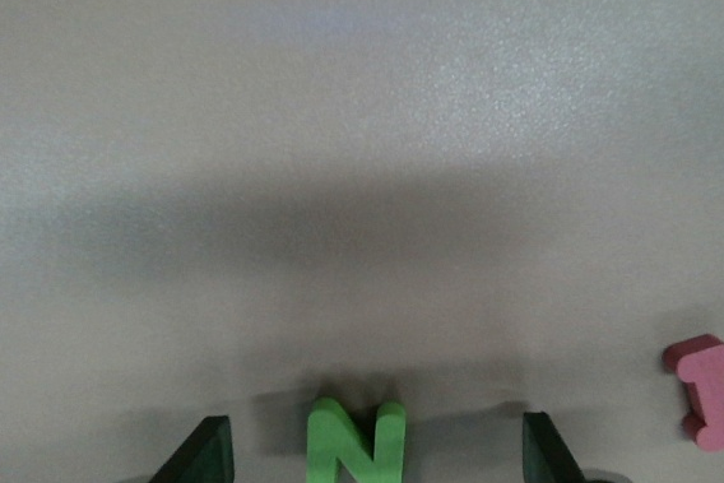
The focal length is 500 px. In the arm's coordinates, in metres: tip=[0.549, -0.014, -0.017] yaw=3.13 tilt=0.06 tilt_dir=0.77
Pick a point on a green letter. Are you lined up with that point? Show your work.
Green letter: pixel (335, 441)
Spot straight below the gripper: (378, 422)
Offset right in the picture ≈ -0.010 m
Offset up in the picture ≈ 0.005 m, after correcting for the viewing angle (in raw pixels, the point is below the landing spot)
Picture right, in the arm's axes = (cos(yaw), sin(yaw)) = (cos(3.13), sin(3.13)) = (-1.000, 0.012)
Picture up, in the arm's axes = (-sin(yaw), cos(yaw)) = (-0.012, -1.000)
Move = offset right × picture right + offset up × picture up = -0.010 × (-1.000, 0.012) + 0.005 × (-0.012, -1.000) = (0.010, -0.005) m
Goal = tip + move = (0.549, -0.014) + (0.010, -0.005) = (0.559, -0.019) m
Distance to move = √(0.010² + (-0.005)²) = 0.011 m
Lined up (within 0.02 m)? 0.011 < 0.02, so yes
